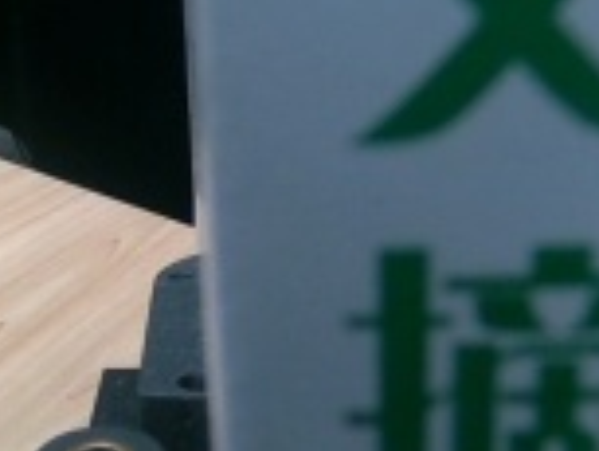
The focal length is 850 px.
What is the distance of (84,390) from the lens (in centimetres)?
35.1

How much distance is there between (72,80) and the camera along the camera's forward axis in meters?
1.51

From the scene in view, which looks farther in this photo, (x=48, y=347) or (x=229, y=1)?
(x=48, y=347)

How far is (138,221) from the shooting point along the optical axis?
0.48 m

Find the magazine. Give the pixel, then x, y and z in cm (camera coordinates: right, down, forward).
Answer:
[522,280], at (1.1, 0.3, 4.5)

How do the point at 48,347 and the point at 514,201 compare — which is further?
the point at 48,347

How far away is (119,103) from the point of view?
4.845ft

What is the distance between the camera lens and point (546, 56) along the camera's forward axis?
0.140 ft

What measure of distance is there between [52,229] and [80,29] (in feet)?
3.56

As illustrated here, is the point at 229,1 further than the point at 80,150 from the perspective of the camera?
No

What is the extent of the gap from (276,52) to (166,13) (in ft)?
4.54

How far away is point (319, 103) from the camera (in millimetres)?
44

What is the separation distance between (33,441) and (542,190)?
1.020 feet

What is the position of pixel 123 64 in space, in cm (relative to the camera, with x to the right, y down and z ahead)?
(-30.4, -27.3, 144.5)

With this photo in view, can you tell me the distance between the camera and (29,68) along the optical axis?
5.062ft

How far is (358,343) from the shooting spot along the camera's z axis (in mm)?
46

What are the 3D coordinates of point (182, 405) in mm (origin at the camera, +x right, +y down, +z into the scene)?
(-13, 20, 93)
